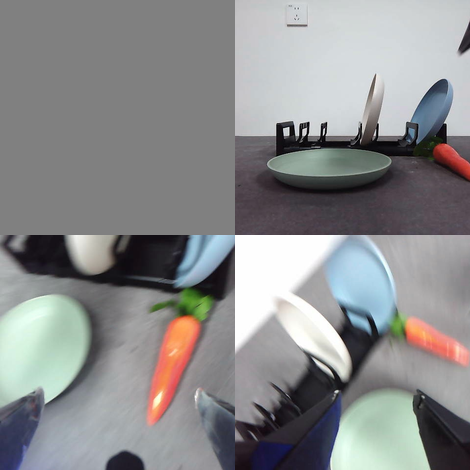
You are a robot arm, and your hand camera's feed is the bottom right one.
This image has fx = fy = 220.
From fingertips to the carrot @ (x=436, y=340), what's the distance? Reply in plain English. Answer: The fingertips are 0.369 m from the carrot @ (x=436, y=340).
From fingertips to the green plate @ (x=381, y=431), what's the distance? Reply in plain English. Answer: The fingertips are 0.312 m from the green plate @ (x=381, y=431).
